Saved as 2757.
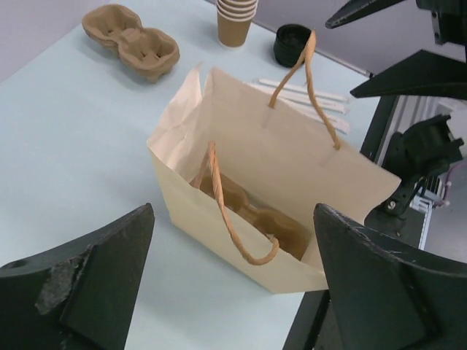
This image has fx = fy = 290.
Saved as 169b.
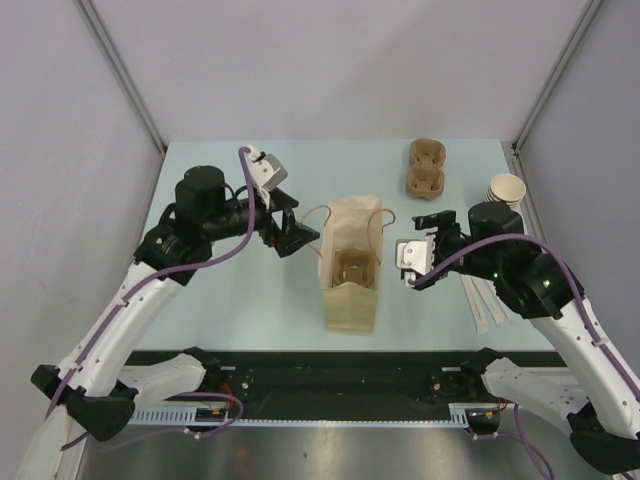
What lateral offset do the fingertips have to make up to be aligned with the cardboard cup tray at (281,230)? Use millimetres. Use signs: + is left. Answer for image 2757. -73
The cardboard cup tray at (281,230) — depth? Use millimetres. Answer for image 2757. 447
